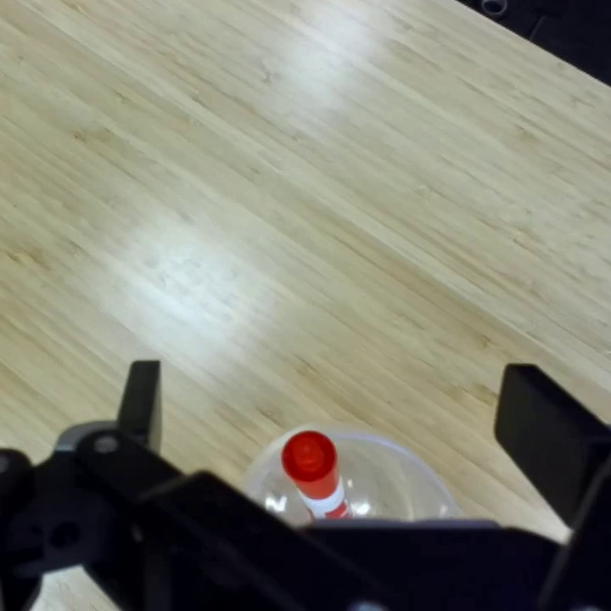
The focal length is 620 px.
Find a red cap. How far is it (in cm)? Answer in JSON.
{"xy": [309, 456], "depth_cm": 20.3}
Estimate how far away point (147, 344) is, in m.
0.367
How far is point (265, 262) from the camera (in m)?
0.367
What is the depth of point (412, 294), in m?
0.354
